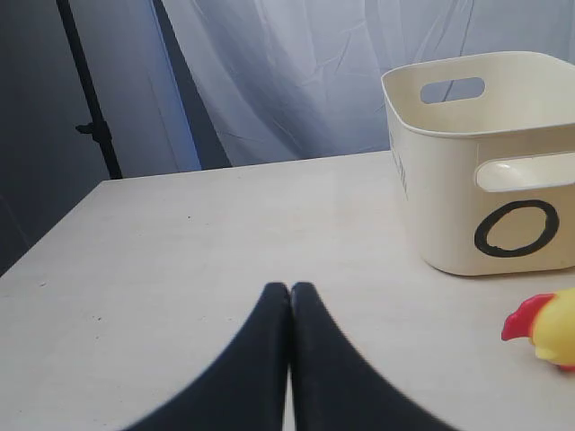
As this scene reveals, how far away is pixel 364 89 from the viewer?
78.2cm

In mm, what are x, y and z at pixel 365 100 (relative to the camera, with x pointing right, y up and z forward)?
(142, 171, 794)

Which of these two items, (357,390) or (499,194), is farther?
(499,194)

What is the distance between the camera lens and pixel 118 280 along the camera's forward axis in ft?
1.600

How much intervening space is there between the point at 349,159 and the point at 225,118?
0.372m

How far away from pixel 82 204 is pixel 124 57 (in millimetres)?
392

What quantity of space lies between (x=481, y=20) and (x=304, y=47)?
0.281 m

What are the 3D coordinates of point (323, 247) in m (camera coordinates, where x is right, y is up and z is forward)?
(0.041, -0.057, 0.481)

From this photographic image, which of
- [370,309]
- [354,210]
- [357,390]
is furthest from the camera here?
[354,210]

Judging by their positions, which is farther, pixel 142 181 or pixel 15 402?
pixel 142 181

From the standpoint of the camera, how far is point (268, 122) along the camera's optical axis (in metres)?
0.912

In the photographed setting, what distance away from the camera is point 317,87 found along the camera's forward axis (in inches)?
31.93

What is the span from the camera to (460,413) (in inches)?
11.51

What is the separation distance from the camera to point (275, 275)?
451 mm

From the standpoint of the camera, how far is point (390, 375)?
1.068ft

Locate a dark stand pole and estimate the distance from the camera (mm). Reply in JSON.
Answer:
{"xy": [85, 91], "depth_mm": 774}

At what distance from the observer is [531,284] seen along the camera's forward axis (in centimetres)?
38.2

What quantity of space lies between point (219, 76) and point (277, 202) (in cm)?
40.5
